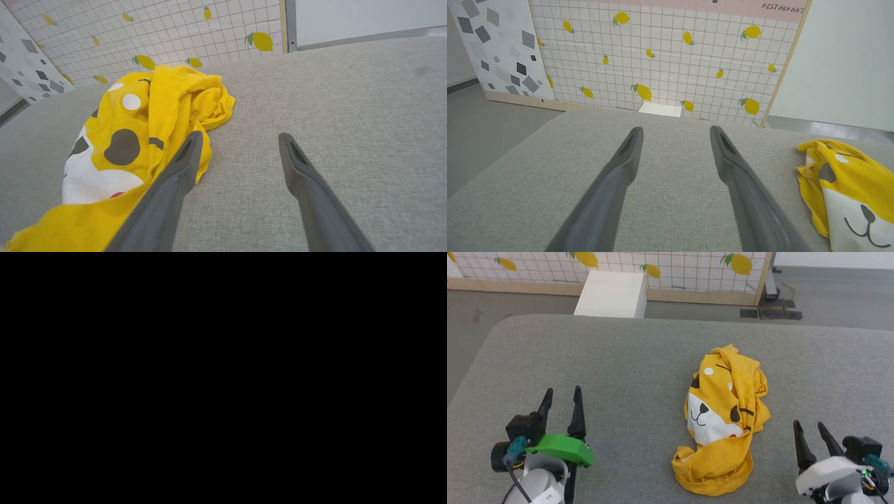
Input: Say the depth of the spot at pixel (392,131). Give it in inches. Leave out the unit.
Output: 6.8
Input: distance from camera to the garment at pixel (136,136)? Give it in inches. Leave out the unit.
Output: 7.4
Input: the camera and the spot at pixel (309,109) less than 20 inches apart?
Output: yes
